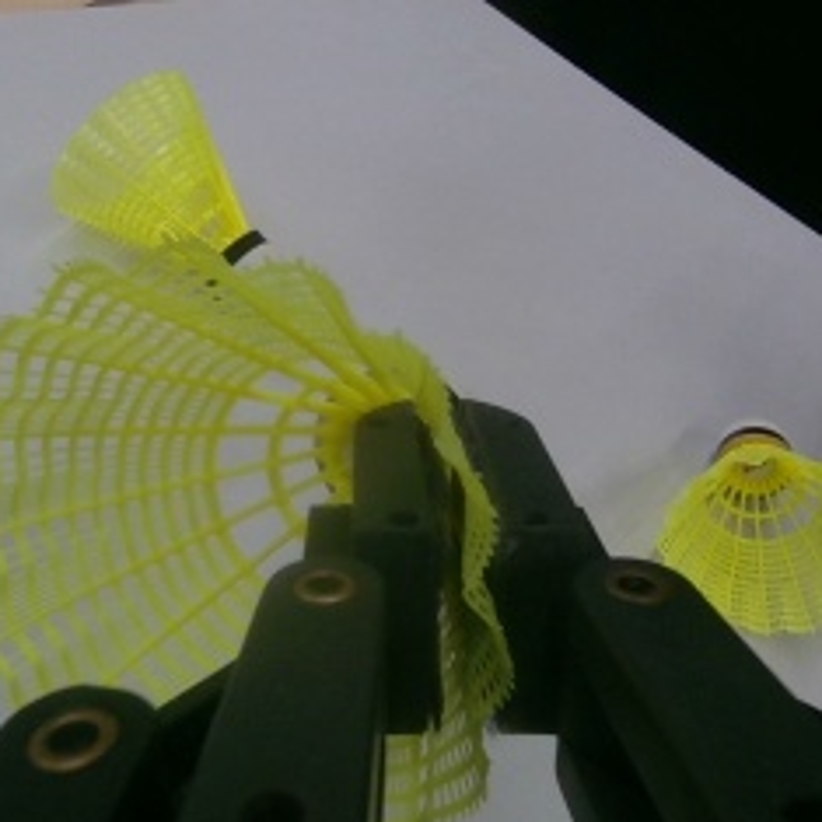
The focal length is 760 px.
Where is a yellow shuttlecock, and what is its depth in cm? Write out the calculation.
Position in the image: (138, 183)
Edge pixels: (81, 219), (218, 156)
Span in pixels = √((218 - 81)² + (219 - 156)²) = 151 px
Actual span ≈ 5.1 cm
Depth = focal length · actual span / span in pixels = 760 · 5.1 / 151 = 25.7 cm
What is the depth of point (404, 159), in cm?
37.5
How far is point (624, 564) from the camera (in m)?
0.076
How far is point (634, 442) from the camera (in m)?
0.295
